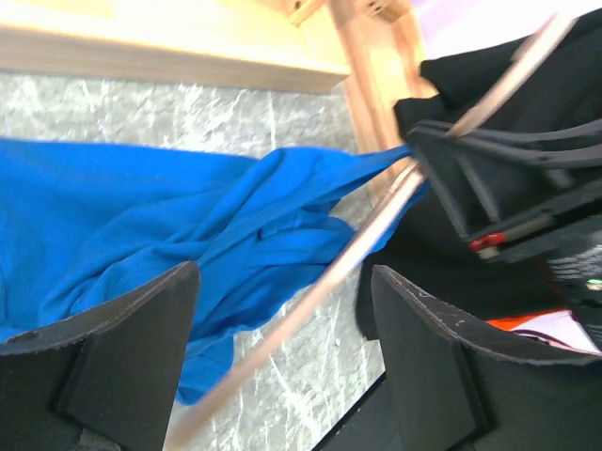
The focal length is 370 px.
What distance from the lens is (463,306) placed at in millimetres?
396

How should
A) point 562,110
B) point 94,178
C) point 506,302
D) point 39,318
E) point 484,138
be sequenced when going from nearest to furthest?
1. point 39,318
2. point 484,138
3. point 94,178
4. point 506,302
5. point 562,110

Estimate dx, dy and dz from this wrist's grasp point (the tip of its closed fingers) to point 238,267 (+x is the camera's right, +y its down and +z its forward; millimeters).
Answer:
(-39, 11, 122)

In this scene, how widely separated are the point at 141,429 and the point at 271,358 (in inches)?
10.76

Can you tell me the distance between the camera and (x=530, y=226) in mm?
221

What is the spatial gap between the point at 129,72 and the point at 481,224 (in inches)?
11.97

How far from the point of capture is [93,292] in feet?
0.710

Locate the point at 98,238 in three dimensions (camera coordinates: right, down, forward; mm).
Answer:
(-141, 7, 257)

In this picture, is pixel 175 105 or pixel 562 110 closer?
pixel 175 105

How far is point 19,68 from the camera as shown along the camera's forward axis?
0.262m

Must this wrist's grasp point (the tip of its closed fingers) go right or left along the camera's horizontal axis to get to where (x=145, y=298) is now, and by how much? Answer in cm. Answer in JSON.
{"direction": "left", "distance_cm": 3.7}

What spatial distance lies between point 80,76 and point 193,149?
10.6 cm

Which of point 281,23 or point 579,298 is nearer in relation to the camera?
point 579,298

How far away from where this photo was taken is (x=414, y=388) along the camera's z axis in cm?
9.6

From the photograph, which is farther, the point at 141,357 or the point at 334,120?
the point at 334,120

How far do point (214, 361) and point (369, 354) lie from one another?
234 mm

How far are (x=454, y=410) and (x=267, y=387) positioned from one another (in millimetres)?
309

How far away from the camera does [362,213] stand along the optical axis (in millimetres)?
519

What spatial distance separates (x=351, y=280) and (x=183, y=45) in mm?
319

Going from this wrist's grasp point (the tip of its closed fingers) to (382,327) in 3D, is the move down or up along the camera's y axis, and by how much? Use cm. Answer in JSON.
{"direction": "down", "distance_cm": 1.8}

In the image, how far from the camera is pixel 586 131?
22.0 cm

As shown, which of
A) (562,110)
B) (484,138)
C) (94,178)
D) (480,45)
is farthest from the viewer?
(480,45)

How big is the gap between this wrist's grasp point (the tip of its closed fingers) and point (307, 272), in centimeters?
16.6

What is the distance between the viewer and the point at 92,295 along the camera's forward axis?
8.51 inches

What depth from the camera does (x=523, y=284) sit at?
38.3 centimetres

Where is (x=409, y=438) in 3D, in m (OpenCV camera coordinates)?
(0.030, 0.058, 0.100)

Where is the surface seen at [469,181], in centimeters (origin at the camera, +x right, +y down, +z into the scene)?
(11.0, -3.0, 23.8)
